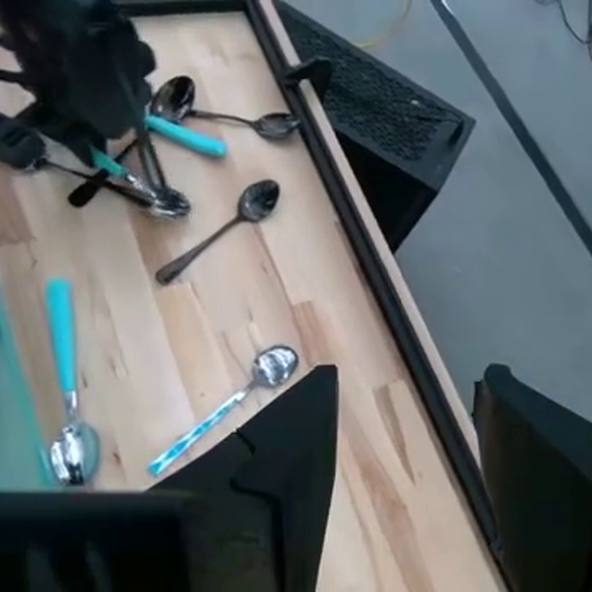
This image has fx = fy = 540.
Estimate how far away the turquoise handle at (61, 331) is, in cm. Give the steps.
Physical size ~ 10.8 cm
Edges: (57, 278), (66, 390)
Apparent size = sqrt((66 - 57)**2 + (390 - 278)**2) = 112 px
Depth = focal length * physical size / apparent size = 540 * 10.8 / 112 = 52.1 cm
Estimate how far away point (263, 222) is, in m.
0.607
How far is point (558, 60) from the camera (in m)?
2.328
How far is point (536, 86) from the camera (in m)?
2.203
